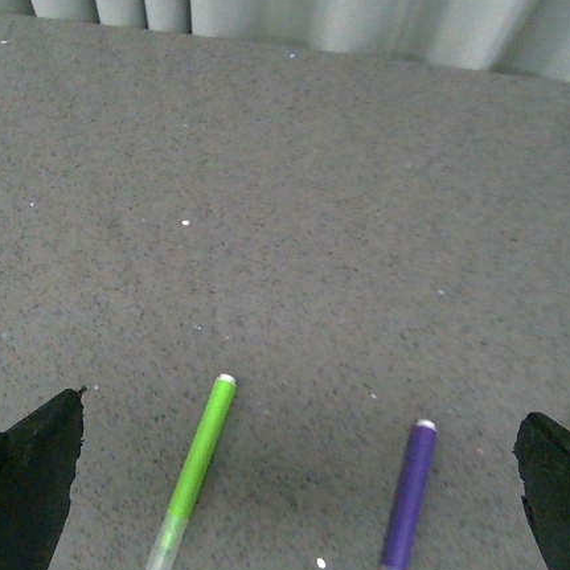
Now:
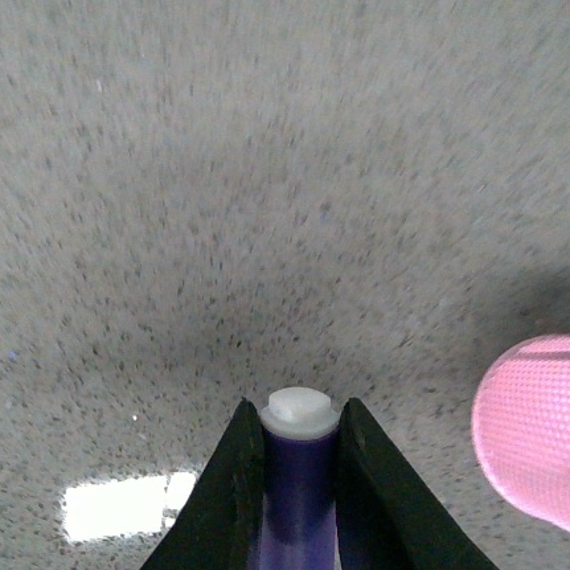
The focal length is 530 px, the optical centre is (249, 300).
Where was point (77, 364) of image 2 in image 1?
[322, 397]
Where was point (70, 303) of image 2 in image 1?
[324, 361]
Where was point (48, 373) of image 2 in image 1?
[304, 398]
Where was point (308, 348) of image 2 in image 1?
[467, 426]
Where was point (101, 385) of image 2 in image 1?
[334, 414]
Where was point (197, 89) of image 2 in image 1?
[415, 260]
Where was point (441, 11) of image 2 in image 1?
[568, 249]
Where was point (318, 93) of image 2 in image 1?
[487, 278]
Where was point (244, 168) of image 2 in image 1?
[437, 310]
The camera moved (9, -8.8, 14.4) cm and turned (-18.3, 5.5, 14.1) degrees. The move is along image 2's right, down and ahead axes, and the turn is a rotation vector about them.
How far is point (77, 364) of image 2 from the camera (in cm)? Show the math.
Match in image 1: (322, 397)
Lens distortion: small
With the camera's turn undone = (322, 397) rotated by (18.3, -5.5, -14.1) degrees = (271, 213)
Shift in x = 271 - 77 = 194 px
Pixels from centre = 271 - 249 = 22 px
Depth = (focal length * move right - pixels from centre * move ahead) / shift = (530 * 9 - 22 * 14.4) / 194 = (4770 - 316.8) / 194 = 4453.2 / 194 = 23.0 cm
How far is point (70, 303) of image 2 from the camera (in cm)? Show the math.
Match in image 1: (324, 361)
Lens distortion: small
With the camera's turn undone = (324, 361) rotated by (18.3, -5.5, -14.1) degrees = (265, 178)
Shift in x = 265 - 70 = 195 px
Pixels from centre = 265 - 249 = 16 px
Depth = (focal length * move right - pixels from centre * move ahead) / shift = (530 * 9 - 16 * 14.4) / 195 = (4770 - 230.4) / 195 = 4539.6 / 195 = 23.3 cm
